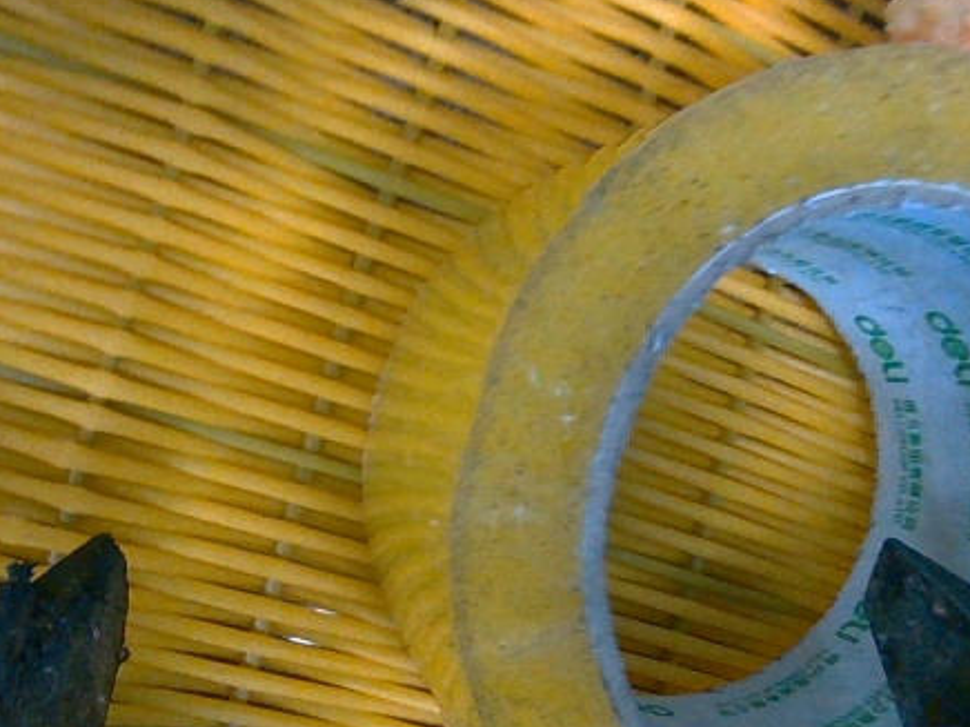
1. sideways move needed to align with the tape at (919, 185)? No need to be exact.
2 inches right
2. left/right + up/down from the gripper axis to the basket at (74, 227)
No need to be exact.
2 inches left, 1 inch up
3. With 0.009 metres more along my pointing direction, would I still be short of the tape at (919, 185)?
yes
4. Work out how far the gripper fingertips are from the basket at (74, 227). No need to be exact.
3 inches
